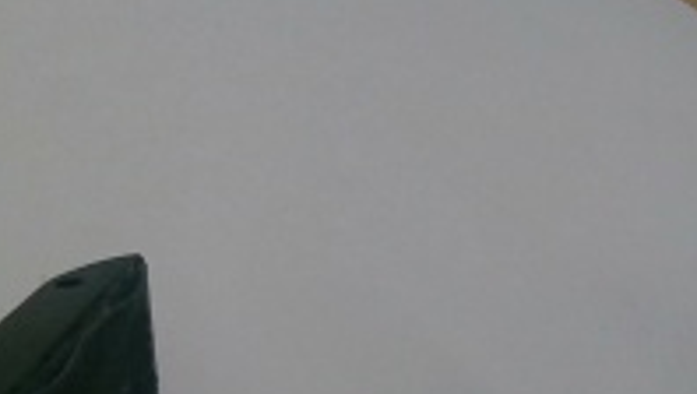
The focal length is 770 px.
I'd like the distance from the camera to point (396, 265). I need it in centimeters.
20.5 cm
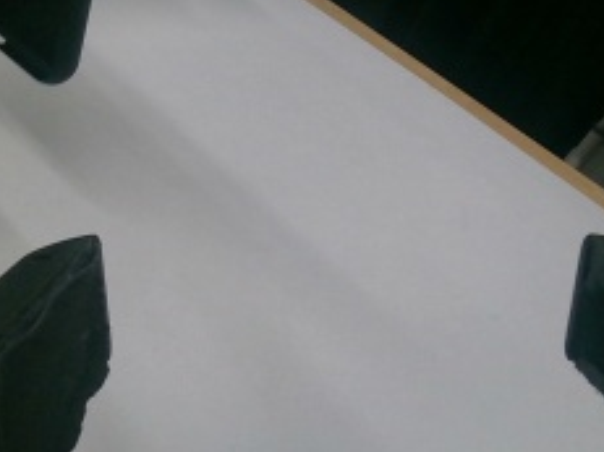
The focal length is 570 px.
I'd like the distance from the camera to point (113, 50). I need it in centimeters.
32.8 cm
